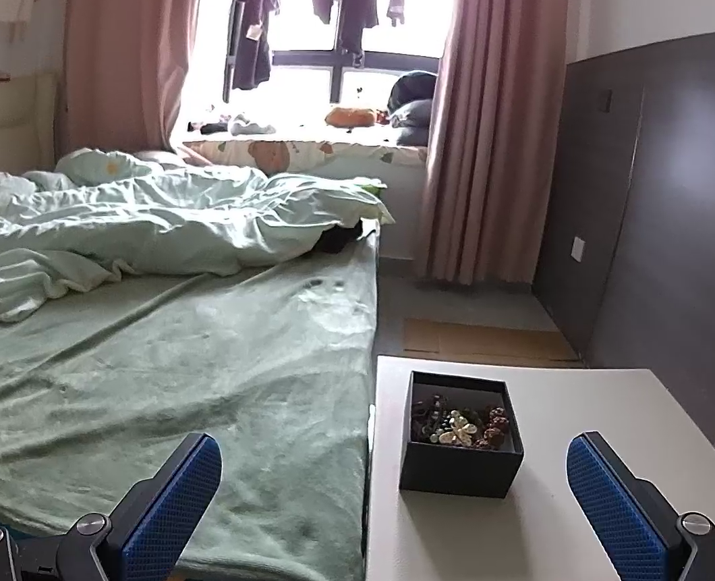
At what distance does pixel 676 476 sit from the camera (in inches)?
13.11

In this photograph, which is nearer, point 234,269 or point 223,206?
point 234,269

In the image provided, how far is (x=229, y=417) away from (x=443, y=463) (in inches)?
9.31

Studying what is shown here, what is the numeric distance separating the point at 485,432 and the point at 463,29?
174.2cm

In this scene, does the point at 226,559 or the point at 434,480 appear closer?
the point at 226,559

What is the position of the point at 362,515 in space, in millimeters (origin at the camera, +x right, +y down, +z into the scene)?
(2, 201, 334)

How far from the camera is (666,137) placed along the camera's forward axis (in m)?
0.916

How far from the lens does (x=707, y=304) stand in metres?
0.742

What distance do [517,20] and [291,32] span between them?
1.621 metres

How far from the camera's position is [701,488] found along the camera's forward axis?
1.004 feet

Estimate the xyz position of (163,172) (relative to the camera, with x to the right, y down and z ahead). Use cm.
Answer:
(-66.1, -40.3, 126.3)

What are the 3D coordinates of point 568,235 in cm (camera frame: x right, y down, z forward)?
(90.1, -24.8, 161.1)

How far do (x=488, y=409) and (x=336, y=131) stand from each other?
7.049 ft

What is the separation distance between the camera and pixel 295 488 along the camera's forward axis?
341 mm

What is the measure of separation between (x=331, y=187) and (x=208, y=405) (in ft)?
2.431

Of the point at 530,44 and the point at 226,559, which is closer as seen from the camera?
the point at 226,559

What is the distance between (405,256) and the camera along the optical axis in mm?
2058

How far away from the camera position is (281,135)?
6.922ft

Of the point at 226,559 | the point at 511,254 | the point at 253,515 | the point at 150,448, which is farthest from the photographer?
the point at 511,254

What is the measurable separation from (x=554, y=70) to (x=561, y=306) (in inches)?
43.44

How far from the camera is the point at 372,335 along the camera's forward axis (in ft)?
2.180

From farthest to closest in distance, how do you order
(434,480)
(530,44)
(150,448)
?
(530,44), (150,448), (434,480)

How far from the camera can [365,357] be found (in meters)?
0.580
